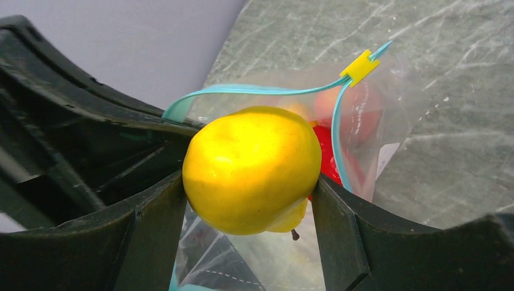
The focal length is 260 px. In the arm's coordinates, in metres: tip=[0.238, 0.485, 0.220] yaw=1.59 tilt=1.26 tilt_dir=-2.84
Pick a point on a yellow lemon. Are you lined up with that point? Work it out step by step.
Yellow lemon: pixel (252, 160)
Spot straight below the gripper: (251, 177)
Gap right in the picture ≈ 0.027 m
Gap up in the picture ≈ 0.000 m
Picture right, in the arm's axes = (cos(yaw), sin(yaw)) = (cos(1.59), sin(1.59)) = (-0.019, 1.000)
Picture up, in the arm's axes = (-sin(yaw), cos(yaw)) = (-1.000, -0.019)
Move = gap right × picture right + gap up × picture up = 0.027 × (-0.019, 1.000) + 0.000 × (-1.000, -0.019) = (-0.001, 0.027) m
New position = tip + move = (0.238, 0.485) + (-0.001, 0.027) = (0.237, 0.512) m
Distance to move = √((-0.001)² + 0.027²) = 0.027 m
Lined up (within 0.02 m)? 0.027 ≥ 0.02, so no
